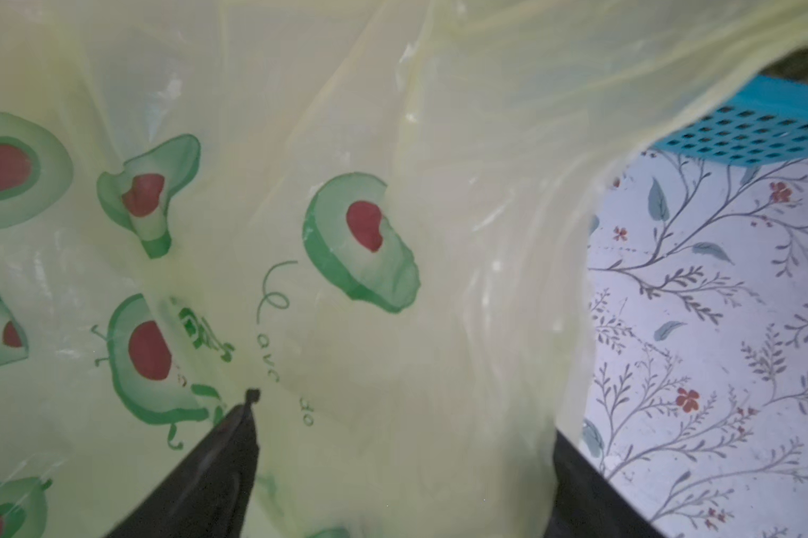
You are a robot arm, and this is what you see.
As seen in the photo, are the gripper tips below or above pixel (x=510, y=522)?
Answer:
above
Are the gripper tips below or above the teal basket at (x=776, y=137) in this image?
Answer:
below
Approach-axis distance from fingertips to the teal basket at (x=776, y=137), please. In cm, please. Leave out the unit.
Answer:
14.2
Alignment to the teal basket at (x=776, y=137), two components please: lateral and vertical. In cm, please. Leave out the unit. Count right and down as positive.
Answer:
(22.3, -3.5)
